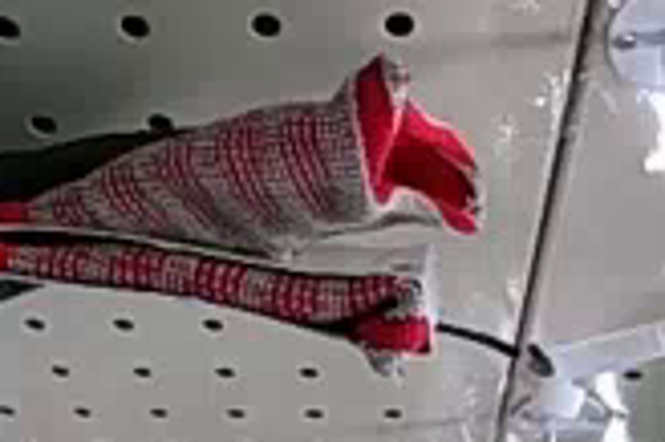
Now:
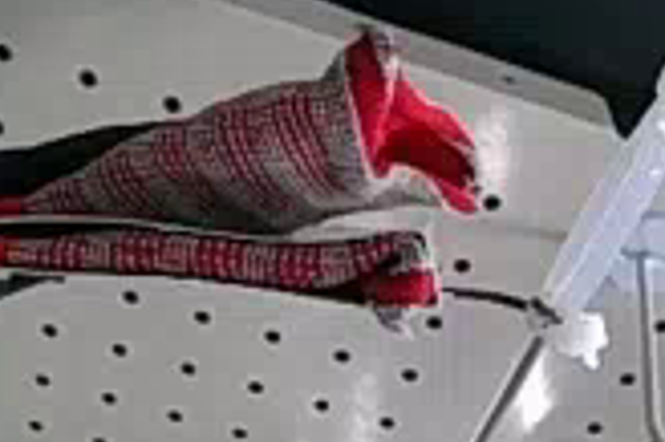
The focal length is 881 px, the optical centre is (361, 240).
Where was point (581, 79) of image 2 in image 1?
out of view
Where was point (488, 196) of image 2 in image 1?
[391, 18]
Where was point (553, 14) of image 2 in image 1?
out of view
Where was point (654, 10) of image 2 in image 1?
out of view
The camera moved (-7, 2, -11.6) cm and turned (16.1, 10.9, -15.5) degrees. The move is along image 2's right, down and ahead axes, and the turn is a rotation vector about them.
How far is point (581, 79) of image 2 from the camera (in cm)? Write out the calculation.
Match in image 1: out of view, so can't triangulate
Depth ~ 32.2 cm
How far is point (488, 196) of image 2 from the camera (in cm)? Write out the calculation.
Match in image 1: (391, 18)
Lens distortion: small
With the camera's turn undone = (391, 18) rotated by (-16.1, -10.9, 15.5) degrees = (249, 260)
Parallax in x = 249 - 488 = -239 px
Pixels from centre = 249 - 361 = -112 px
Depth = (focal length * move right - pixels from centre * move ahead) / parallax = (881 * (-7) - (-112) * (-11.6)) / (-239) = (-6167 - 1299.2) / (-239) = -7466.2 / (-239) = 31.2 cm
